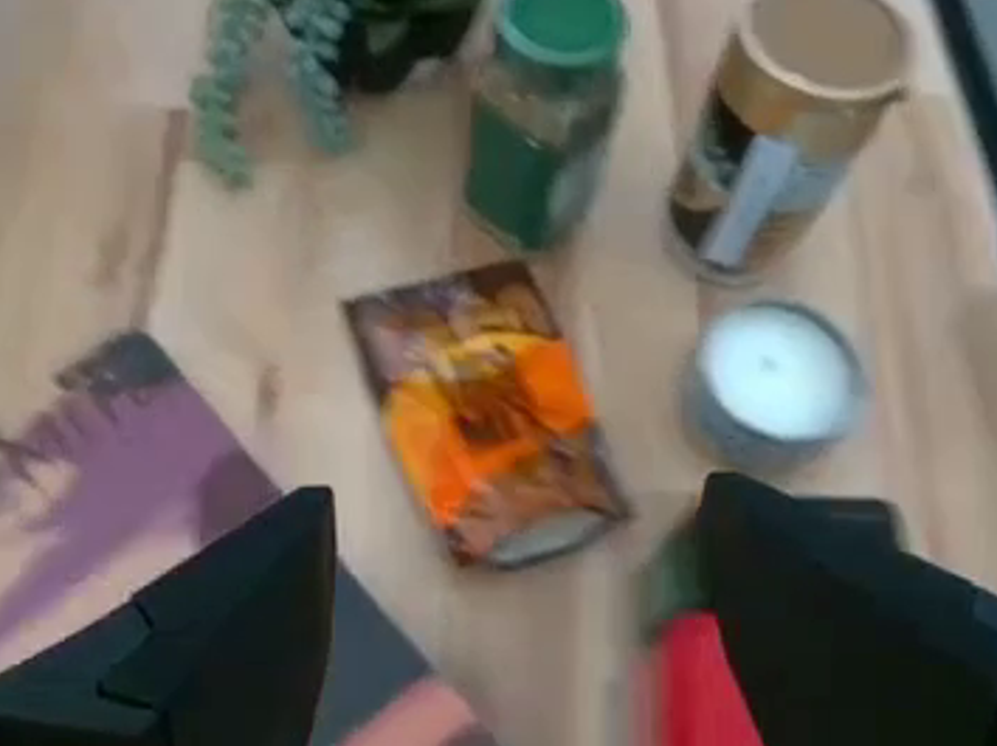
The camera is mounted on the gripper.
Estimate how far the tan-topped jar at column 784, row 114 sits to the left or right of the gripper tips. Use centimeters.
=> right by 10.4 cm
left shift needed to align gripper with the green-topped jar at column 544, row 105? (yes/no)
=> no
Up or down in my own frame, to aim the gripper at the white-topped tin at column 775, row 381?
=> down
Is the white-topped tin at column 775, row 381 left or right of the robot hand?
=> right
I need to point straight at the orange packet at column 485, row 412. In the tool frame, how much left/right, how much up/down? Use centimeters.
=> right by 0.8 cm and down by 7.5 cm
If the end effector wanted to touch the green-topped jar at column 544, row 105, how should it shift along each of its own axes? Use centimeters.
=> right by 2.7 cm, up by 3.4 cm and forward by 22.6 cm
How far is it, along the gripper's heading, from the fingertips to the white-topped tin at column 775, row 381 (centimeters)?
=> 21.4 cm
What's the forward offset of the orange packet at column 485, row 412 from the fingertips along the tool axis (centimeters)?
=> 21.6 cm
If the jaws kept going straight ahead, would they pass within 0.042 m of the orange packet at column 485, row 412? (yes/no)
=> no
